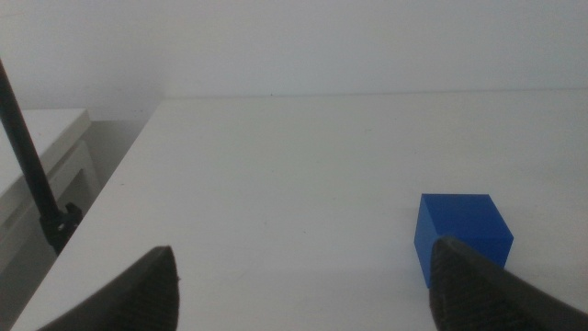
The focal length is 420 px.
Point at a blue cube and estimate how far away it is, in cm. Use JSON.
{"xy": [462, 216], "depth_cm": 29.9}
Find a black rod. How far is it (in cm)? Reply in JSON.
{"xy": [13, 120], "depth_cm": 40.2}
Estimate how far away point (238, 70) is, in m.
0.609
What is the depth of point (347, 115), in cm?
57.1
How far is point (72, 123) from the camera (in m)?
0.584
